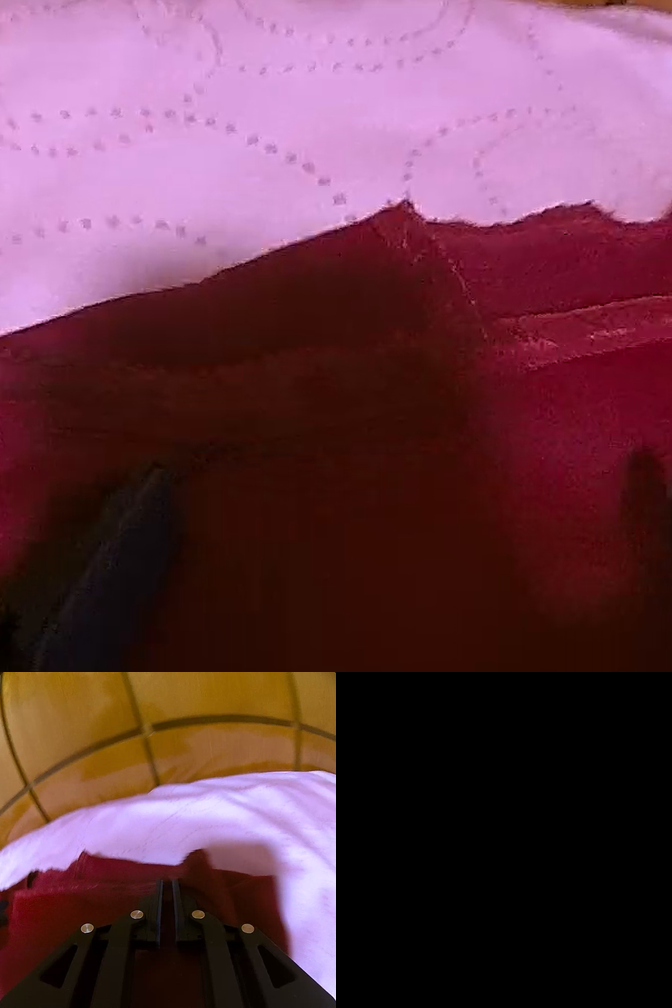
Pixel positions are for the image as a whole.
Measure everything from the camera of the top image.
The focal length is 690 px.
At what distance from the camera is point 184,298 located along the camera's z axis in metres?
0.15

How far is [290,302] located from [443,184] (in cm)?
7.6

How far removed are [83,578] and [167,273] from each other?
3.83 inches

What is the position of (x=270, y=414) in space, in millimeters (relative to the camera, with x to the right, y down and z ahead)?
(-13, 16, 136)

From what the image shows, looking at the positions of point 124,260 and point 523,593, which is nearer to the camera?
point 523,593

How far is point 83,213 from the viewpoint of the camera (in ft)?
0.59

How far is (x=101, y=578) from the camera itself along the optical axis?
0.09m

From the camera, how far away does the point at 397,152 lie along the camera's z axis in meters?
0.21

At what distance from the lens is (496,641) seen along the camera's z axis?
0.356 feet

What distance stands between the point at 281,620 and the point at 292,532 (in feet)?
0.06

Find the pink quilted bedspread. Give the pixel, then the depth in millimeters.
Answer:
(89,124), 206 millimeters

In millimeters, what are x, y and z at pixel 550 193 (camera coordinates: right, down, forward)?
(69, -45, 209)

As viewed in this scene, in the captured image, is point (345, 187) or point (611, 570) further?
point (345, 187)

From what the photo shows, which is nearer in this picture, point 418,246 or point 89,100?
point 418,246

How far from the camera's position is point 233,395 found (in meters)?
0.14

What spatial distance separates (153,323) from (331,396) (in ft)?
0.14

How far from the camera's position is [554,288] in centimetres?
17.3

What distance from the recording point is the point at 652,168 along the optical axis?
22.8 centimetres
